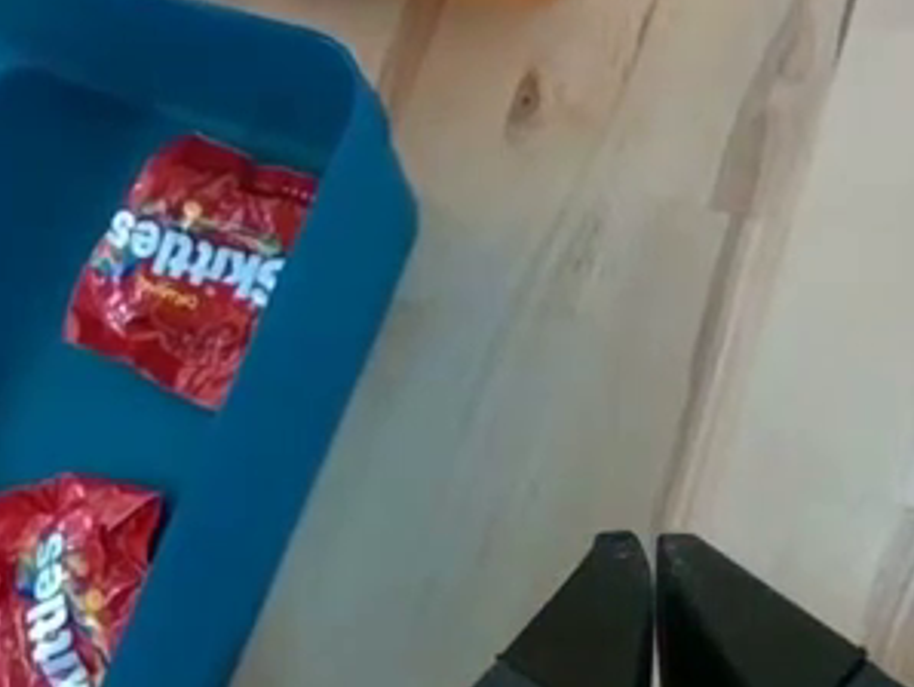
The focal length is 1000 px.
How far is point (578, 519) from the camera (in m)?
0.263
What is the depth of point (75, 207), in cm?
31.1
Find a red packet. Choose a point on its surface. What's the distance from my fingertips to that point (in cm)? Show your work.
Where the fingertips would meet: at (653, 575), depth ≈ 11.0 cm
Red packet: at (179, 280), depth ≈ 28.2 cm
Ahead = object depth - fingertip depth = 28.2 - 11.0 = 17.2 cm
Right of the fingertips ≈ -11.9 cm
Down from the fingertips ≈ -5.3 cm
Straight-line distance = √(ahead² + right² + down²) = √(17.2² + (-11.9)² + (-5.3)²) = 21.6 cm
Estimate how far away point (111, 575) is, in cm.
26.9
